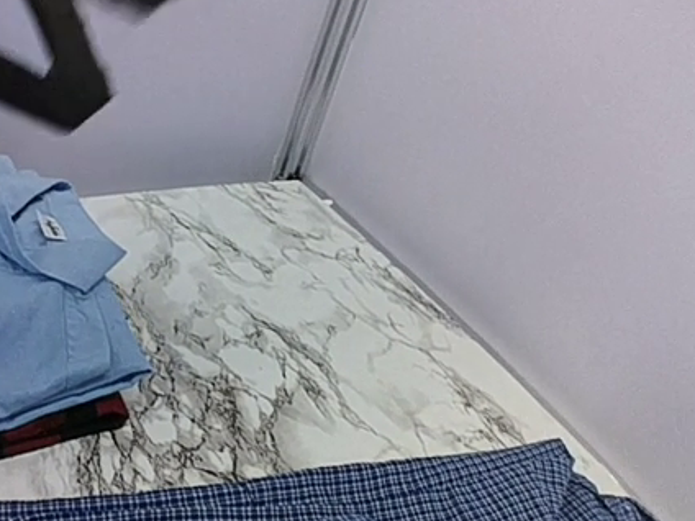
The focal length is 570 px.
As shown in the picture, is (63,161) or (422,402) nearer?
(422,402)

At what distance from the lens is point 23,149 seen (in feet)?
1.63

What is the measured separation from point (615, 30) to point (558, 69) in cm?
7.0

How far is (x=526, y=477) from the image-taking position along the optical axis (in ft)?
1.25

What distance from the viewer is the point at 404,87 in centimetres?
63.5

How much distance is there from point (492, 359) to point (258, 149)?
15.84 inches

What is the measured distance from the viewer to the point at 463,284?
0.61 meters

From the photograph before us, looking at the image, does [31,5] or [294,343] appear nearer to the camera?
[31,5]

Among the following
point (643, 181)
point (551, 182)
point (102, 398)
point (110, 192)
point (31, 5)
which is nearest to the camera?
point (31, 5)

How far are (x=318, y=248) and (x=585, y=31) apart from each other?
0.35m

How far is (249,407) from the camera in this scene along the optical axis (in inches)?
15.25

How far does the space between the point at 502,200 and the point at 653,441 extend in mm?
280

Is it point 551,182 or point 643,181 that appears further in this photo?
point 551,182

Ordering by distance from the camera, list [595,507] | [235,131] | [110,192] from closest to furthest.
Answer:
[595,507] → [110,192] → [235,131]

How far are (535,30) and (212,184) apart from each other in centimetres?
43.3

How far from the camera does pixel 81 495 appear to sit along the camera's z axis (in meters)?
0.28

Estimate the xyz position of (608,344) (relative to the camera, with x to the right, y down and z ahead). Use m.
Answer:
(0.249, 0.075, 0.494)

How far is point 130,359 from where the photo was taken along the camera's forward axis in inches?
12.68

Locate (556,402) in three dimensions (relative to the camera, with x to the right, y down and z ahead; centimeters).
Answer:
(21.7, 14.1, 54.2)

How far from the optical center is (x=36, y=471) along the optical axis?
280 millimetres

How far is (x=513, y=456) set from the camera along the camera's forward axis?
0.42 m

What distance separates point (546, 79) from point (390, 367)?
0.31 m

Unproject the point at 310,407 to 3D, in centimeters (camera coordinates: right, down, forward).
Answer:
(-2.7, 10.8, 40.9)
